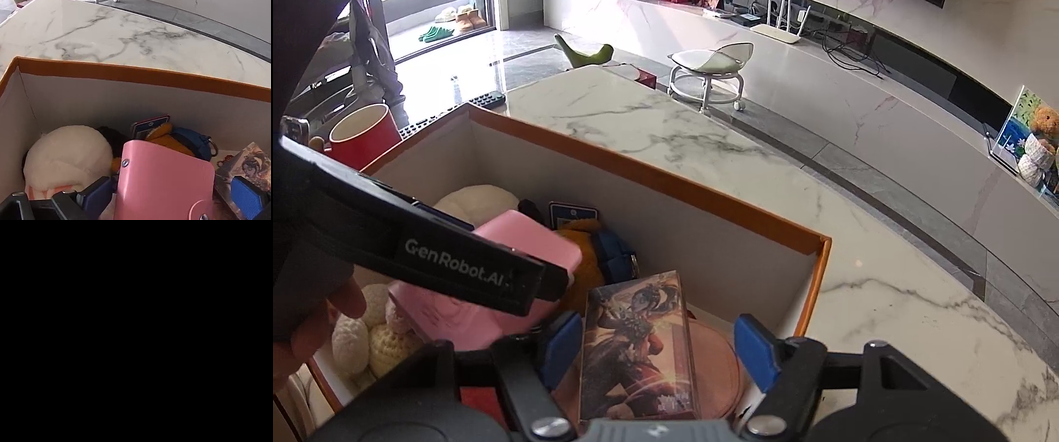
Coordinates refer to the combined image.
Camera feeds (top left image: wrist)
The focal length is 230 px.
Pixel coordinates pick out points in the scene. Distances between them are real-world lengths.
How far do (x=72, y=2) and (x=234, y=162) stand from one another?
464 millimetres

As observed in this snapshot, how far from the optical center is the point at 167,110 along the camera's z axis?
0.682 feet

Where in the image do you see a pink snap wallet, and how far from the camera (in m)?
(162,191), 0.145 m

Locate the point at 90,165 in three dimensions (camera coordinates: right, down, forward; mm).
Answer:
(-36, 42, 173)

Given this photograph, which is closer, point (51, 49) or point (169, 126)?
point (169, 126)

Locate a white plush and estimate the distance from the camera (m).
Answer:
(67,157), 0.168 m

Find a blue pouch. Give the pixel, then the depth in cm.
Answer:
(193, 141), 20.5 cm

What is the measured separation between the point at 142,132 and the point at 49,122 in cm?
9.9

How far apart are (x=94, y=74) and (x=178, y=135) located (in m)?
0.10

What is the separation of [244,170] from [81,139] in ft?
0.46

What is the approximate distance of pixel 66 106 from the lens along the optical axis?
0.21 m

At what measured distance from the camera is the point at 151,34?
0.41 metres

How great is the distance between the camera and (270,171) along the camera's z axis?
17.1 centimetres

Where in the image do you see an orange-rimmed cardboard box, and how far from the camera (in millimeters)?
(159, 73), 175 millimeters

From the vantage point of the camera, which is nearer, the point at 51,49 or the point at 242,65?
the point at 51,49

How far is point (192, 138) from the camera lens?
20.7 centimetres

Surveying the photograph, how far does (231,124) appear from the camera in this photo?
0.22 metres

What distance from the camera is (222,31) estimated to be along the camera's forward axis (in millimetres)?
1249

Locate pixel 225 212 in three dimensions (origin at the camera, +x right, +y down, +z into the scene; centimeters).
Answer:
(7.4, 8.8, 17.1)

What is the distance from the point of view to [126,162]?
0.504 feet

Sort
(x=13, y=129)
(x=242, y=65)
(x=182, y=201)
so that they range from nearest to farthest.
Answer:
(x=182, y=201)
(x=13, y=129)
(x=242, y=65)
